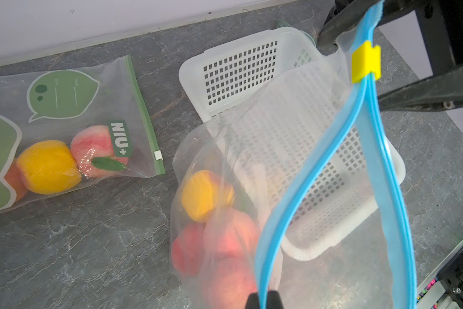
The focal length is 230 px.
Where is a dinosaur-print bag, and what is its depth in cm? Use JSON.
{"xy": [30, 135], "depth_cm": 32.6}
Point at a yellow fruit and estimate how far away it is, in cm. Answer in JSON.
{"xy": [46, 164], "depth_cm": 31.2}
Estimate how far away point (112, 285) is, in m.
0.337
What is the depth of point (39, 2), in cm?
41.0
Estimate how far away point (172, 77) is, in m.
0.480
